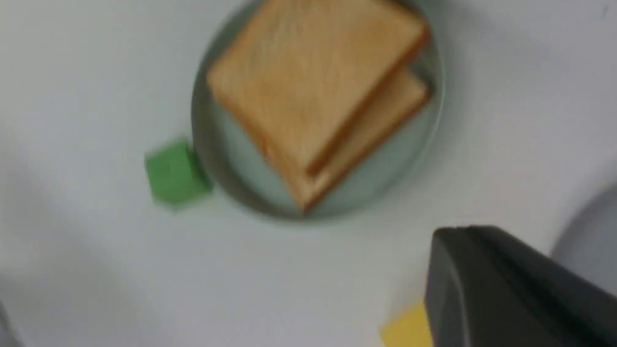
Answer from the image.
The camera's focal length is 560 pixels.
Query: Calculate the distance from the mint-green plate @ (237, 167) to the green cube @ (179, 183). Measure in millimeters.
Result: Looks like 49 mm.
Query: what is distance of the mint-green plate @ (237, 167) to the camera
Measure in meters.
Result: 0.427 m or so.
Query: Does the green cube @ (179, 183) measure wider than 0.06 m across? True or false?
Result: false
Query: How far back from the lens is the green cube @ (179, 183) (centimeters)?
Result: The depth is 40.3 cm.
